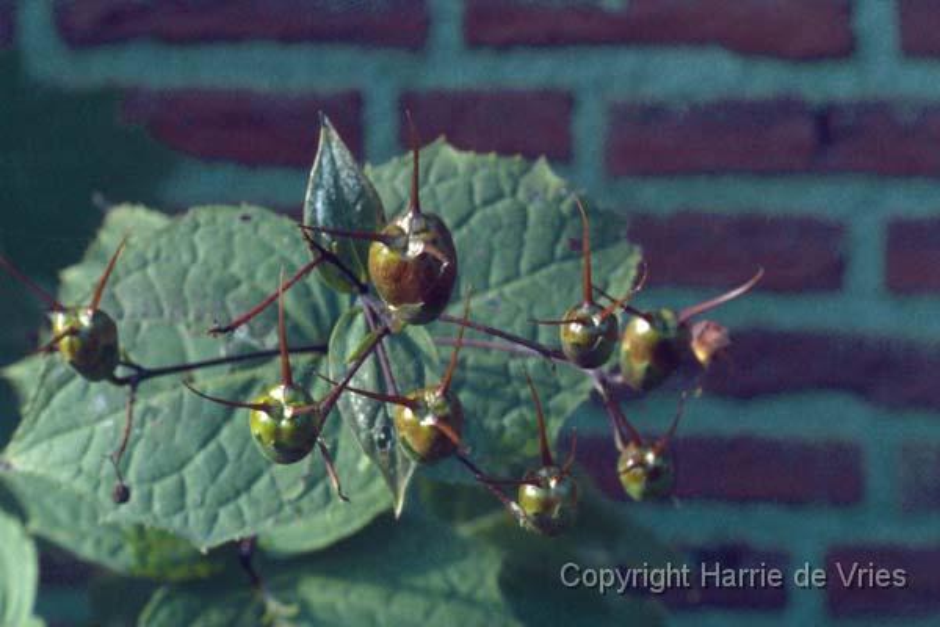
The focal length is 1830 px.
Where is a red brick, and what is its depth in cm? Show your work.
Position in the image: (744, 469)
Edges: (578, 460), (860, 475)
Span in pixels = √((860 - 578)² + (475 - 460)²) = 282 px
Physical span ≈ 15.3 cm
Depth = focal length · physical span / span in pixels = 1830 · 15.3 / 282 = 99.3 cm
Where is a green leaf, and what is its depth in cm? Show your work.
Position in the image: (511, 286)
Edges: (495, 157), (520, 467)
Span in pixels = √((520 - 495)² + (467 - 157)²) = 311 px
Physical span ≈ 11.2 cm
Depth = focal length · physical span / span in pixels = 1830 · 11.2 / 311 = 65.9 cm
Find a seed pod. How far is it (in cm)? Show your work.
Position in the image: (292, 409)
Edges: (282, 273), (292, 463)
Span in pixels = √((292 - 282)² + (463 - 273)²) = 190 px
Physical span ≈ 5.5 cm
Depth = focal length · physical span / span in pixels = 1830 · 5.5 / 190 = 53.0 cm
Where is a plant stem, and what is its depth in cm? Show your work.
Position in the image: (202, 364)
Edges: (112, 378), (325, 347)
Span in pixels = √((325 - 112)² + (378 - 347)²) = 215 px
Physical span ≈ 6.9 cm
Depth = focal length · physical span / span in pixels = 1830 · 6.9 / 215 = 58.7 cm
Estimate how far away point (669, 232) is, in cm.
95.5
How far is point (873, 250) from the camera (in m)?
0.954
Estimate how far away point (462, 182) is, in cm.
65.8
